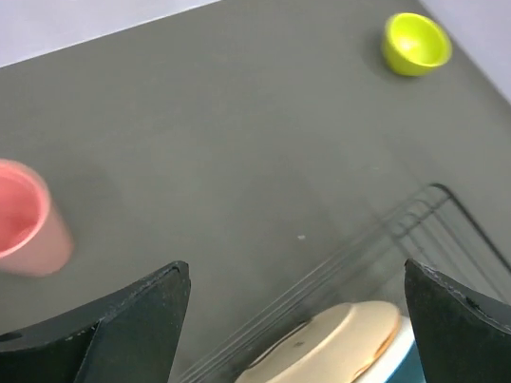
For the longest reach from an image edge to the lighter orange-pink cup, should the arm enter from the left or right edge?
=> Right.
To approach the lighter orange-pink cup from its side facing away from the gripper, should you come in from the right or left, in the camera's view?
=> Left.
